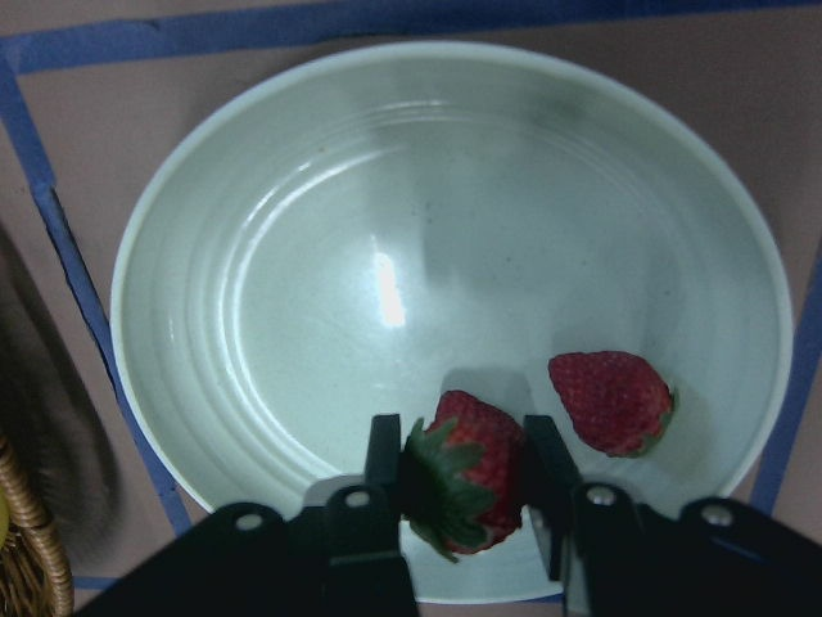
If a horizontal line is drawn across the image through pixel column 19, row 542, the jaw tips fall above it.
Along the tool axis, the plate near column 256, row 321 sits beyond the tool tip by 39 millimeters.
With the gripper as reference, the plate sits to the left.
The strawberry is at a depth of 129 millimeters.
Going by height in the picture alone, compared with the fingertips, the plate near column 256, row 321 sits higher.
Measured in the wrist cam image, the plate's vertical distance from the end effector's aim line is 26 millimeters up.
